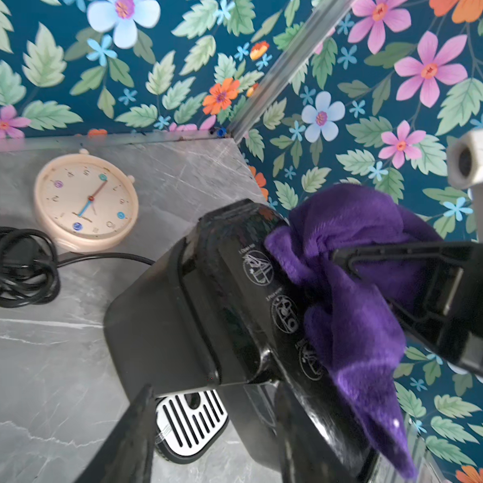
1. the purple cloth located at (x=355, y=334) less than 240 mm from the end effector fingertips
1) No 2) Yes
2
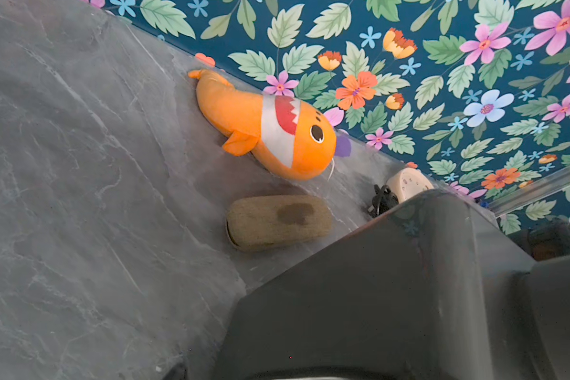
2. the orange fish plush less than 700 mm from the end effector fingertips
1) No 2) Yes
2
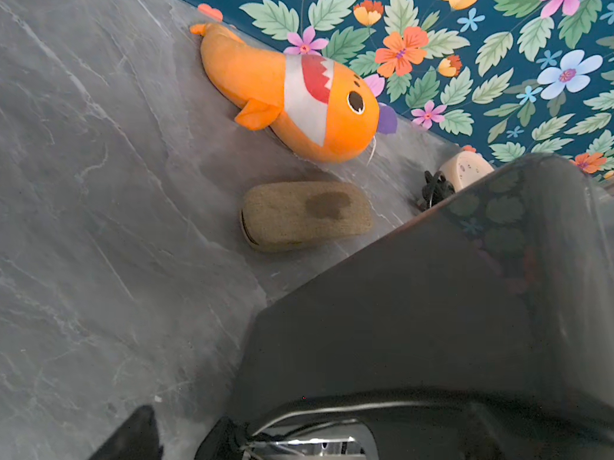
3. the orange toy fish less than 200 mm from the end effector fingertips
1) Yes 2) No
2
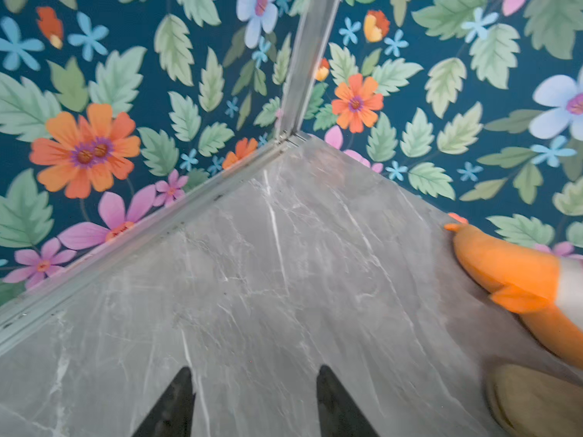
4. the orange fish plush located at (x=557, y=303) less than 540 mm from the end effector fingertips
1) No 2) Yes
2
